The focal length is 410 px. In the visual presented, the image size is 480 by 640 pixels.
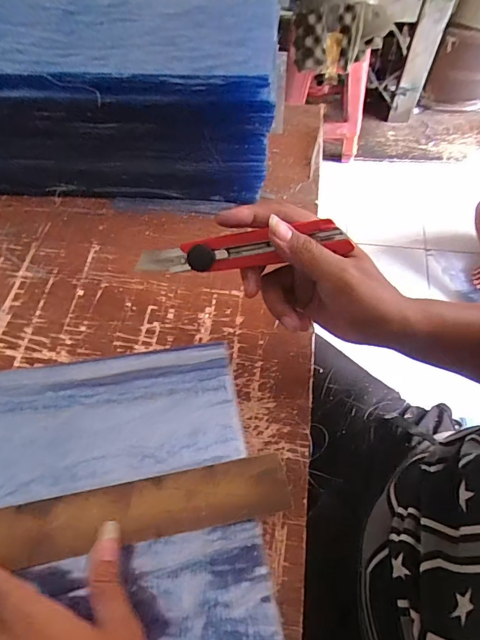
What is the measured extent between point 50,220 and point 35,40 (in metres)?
0.183

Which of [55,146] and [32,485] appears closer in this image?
[32,485]

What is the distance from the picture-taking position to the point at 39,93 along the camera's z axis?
41.3cm

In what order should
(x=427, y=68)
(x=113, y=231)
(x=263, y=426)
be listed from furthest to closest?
(x=427, y=68) → (x=113, y=231) → (x=263, y=426)

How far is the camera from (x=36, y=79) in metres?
0.409

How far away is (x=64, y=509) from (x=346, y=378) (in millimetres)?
428

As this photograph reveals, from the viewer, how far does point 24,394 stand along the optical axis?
0.373m

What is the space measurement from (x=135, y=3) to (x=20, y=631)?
22.94 inches

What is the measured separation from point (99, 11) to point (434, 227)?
2.292 metres

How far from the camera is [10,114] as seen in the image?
1.422 ft

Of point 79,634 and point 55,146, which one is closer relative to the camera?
point 79,634

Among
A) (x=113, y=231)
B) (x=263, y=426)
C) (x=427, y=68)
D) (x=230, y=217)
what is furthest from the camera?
(x=427, y=68)

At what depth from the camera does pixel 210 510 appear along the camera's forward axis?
12.89 inches

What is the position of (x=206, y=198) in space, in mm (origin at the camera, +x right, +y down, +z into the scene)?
(-42, -148, 514)

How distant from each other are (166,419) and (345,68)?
4.771ft

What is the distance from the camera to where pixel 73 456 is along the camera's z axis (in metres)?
0.349

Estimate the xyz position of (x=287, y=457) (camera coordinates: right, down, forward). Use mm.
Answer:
(43, 127, 371)

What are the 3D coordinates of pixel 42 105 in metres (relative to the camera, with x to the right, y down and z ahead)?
(-0.200, -0.215, 0.422)

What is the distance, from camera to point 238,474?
1.128 ft

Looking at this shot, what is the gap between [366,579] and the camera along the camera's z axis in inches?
15.39

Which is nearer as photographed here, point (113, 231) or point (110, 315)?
point (110, 315)

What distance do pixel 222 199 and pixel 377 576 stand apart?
439 mm

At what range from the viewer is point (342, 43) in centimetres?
132.1
